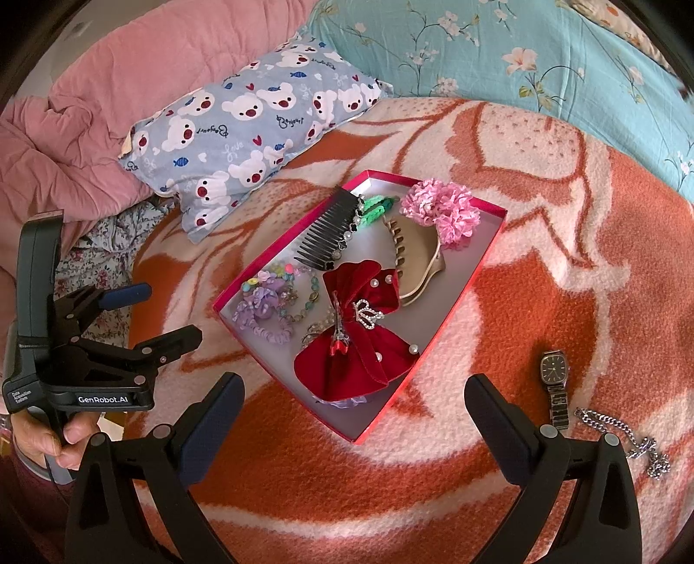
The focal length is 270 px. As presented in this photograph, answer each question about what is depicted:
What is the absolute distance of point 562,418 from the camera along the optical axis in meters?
0.145

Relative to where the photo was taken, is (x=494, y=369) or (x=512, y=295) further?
(x=512, y=295)

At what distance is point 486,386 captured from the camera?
9.1 centimetres

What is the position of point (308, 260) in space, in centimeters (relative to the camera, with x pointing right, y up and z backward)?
(-4.9, 4.1, -29.6)

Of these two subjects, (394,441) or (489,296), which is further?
(489,296)

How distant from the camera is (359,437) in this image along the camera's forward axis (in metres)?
0.166

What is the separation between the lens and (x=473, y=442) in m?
0.171

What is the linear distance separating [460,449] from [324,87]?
623 millimetres

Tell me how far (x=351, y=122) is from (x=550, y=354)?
58.8 cm

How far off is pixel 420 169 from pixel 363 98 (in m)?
0.293

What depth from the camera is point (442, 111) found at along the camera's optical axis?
0.408 meters

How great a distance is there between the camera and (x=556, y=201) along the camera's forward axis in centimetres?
27.5

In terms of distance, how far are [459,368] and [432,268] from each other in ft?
0.314

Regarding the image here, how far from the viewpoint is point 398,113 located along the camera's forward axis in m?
0.460

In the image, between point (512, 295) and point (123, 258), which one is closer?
point (512, 295)

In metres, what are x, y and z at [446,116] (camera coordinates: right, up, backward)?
(0.182, 0.345, -0.404)

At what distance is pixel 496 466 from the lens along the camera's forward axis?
0.152 metres

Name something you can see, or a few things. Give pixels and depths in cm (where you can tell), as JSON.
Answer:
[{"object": "blue pillow", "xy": [255, 130], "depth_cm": 38.7}, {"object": "watch", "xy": [554, 369], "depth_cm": 18.2}, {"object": "red tray", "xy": [451, 304]}]
